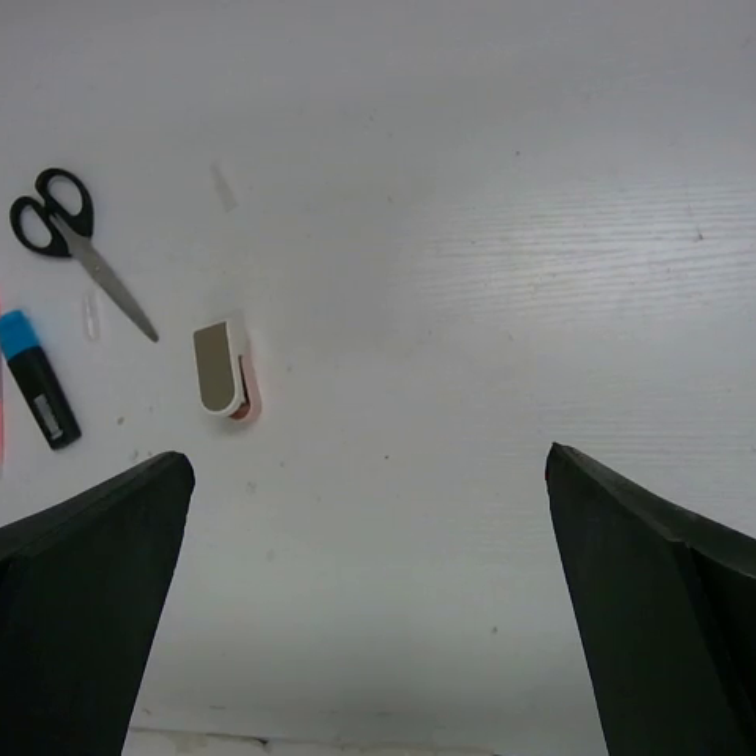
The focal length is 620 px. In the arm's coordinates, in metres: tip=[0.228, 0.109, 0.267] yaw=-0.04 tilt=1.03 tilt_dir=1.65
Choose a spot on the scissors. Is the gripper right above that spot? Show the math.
Scissors: at (68, 229)
Spot straight below the gripper: (461, 469)
Error right in the picture: about -0.279 m
Error up in the picture: about 0.177 m
Picture right, in the arm's axes = (cos(yaw), sin(yaw)) = (cos(-0.04), sin(-0.04)) = (0.999, -0.040)
Picture up, in the arm's axes = (-sin(yaw), cos(yaw)) = (0.040, 0.999)
Move = error right * picture right + error up * picture up = -0.279 * (0.999, -0.040) + 0.177 * (0.040, 0.999) = (-0.272, 0.188) m
New position = tip + move = (0.228, 0.109) + (-0.272, 0.188) = (-0.044, 0.297) m
Distance to move = sqrt((-0.272)^2 + 0.188^2) = 0.331 m
Lined up (within 0.02 m)? 0.331 >= 0.02, so no
